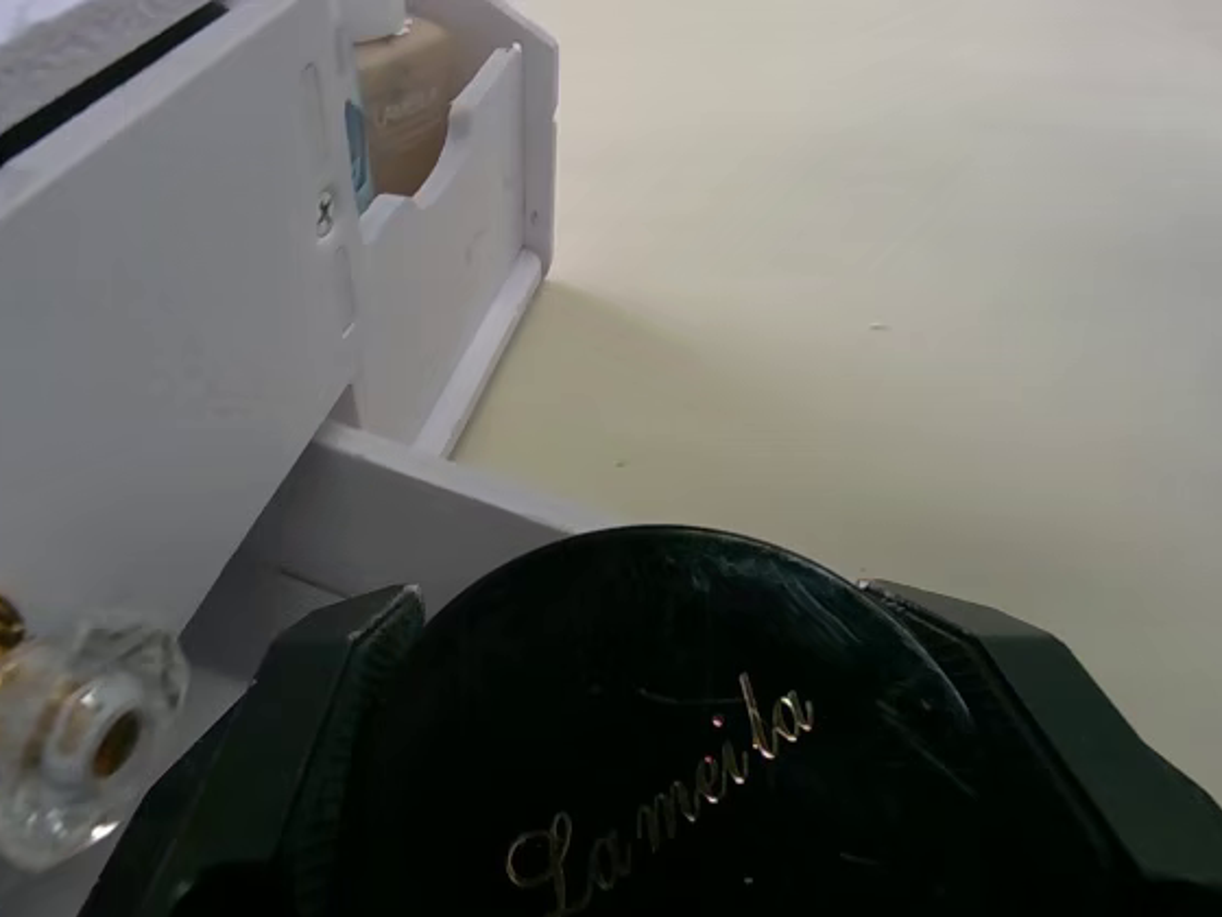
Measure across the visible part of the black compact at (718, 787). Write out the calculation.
True size ≈ 7.4 cm
Endpoints: (156, 787), (1194, 787)
Size in pixels = 1194 - 156 = 1038 px
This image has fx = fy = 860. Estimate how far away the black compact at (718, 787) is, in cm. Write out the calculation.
Distance from the camera = focal length · true size / size in pixels = 860 · 7.4 / 1038 = 6.1 cm
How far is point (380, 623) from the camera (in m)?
0.083
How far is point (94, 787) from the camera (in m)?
0.063
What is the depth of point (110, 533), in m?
0.078
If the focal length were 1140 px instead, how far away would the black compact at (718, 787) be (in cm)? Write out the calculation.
Distance from the camera = focal length · true size / size in pixels = 1140 · 7.4 / 1038 = 8.1 cm
